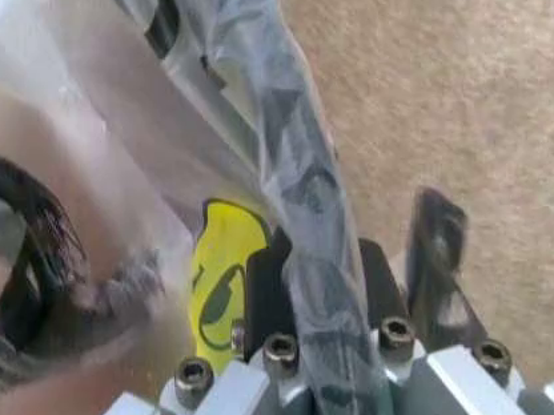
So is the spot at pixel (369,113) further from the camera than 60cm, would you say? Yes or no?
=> no
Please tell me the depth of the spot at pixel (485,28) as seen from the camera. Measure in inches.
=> 12.9
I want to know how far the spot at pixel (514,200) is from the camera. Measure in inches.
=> 12.2
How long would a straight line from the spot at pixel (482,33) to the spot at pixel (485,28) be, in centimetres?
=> 0.3
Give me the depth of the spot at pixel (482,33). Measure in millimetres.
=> 327
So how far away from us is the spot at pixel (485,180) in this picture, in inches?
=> 12.4
